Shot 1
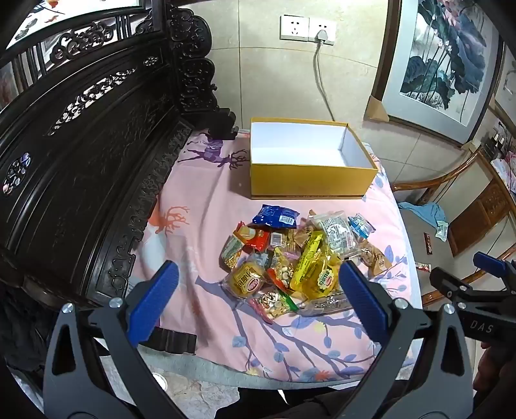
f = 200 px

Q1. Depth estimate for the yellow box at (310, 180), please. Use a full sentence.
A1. From where the picture was taken, the yellow box at (310, 180) is about 46.5 cm away.

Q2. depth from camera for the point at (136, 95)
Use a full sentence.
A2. The camera sees the point at (136, 95) at a depth of 35.9 cm.

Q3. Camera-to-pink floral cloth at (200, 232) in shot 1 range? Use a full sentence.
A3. Measured from the camera, the pink floral cloth at (200, 232) in shot 1 is 45.6 cm away.

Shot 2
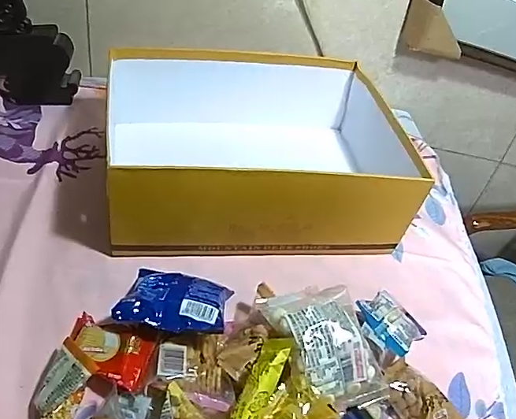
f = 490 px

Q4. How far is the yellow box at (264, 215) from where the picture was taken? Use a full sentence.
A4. In this image, the depth of the yellow box at (264, 215) is roughly 47.2 cm.

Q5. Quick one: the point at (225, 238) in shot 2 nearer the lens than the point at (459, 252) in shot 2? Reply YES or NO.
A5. YES

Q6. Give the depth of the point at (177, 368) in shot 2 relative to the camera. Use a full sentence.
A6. The picture puts the point at (177, 368) in shot 2 at a depth of 35.9 cm.

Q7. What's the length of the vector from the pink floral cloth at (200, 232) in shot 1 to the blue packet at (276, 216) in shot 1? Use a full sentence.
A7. The estimated distance from the blue packet at (276, 216) in shot 1 to the pink floral cloth at (200, 232) in shot 1 is 18.5 cm.

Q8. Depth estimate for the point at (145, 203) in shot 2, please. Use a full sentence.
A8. Seen from the camera, the point at (145, 203) in shot 2 lies at a depth of 43.2 cm.

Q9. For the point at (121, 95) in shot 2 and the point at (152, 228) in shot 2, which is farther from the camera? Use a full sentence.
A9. Of the point at (121, 95) in shot 2 and the point at (152, 228) in shot 2, the more distant from the viewpoint is the point at (121, 95) in shot 2.

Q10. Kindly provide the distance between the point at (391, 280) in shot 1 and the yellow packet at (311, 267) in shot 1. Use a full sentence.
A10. The distance separating the point at (391, 280) in shot 1 and the yellow packet at (311, 267) in shot 1 is roughly 22.2 cm.

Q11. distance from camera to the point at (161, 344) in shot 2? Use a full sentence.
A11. The point at (161, 344) in shot 2 sits 37.9 cm from the camera.

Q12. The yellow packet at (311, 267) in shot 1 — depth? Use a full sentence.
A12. The distance from the camera to the yellow packet at (311, 267) in shot 1 is 36.8 cm.

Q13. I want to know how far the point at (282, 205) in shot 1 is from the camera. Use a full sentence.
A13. The point at (282, 205) in shot 1 has a depth from the camera of 51.0 cm.

